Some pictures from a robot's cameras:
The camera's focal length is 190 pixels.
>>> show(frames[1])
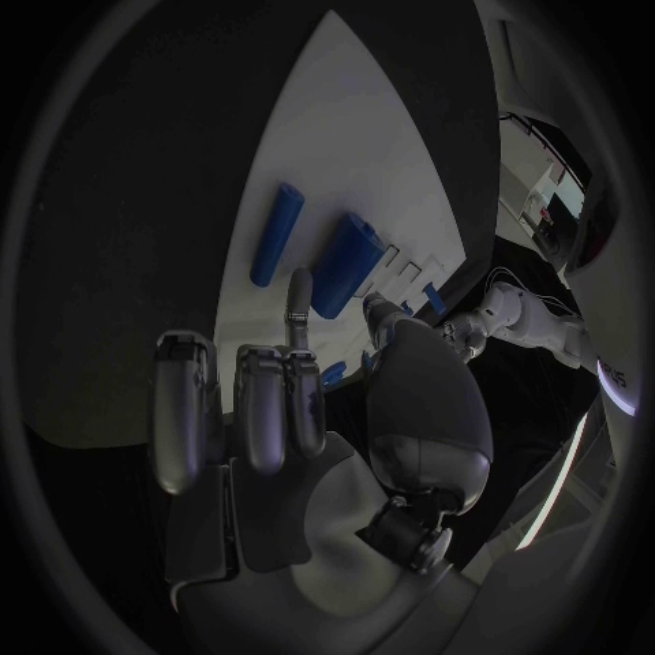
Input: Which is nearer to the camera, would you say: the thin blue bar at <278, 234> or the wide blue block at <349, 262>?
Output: thin blue bar
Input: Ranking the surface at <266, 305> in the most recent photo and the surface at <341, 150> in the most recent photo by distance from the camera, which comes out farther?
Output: surface at <266, 305> in the most recent photo
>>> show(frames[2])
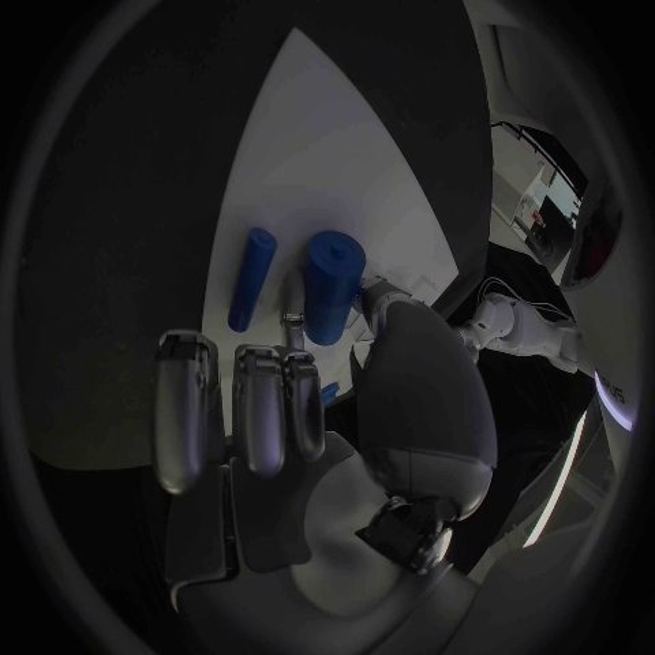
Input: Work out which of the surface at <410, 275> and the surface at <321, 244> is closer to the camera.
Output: surface at <321, 244>
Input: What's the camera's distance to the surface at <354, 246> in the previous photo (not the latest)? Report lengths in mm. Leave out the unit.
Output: 103
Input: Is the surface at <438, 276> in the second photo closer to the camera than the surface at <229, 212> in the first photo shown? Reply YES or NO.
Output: NO
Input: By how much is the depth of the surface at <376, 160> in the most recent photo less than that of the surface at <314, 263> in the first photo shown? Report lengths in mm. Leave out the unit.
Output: 48
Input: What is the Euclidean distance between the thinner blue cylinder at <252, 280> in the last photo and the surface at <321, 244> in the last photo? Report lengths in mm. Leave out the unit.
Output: 40
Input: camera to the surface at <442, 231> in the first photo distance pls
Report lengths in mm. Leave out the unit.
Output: 179
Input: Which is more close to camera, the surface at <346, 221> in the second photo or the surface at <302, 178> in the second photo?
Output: surface at <302, 178> in the second photo
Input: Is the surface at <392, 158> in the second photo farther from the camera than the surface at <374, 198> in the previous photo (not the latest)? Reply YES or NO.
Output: NO
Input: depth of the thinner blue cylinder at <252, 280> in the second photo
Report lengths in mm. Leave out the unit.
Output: 83
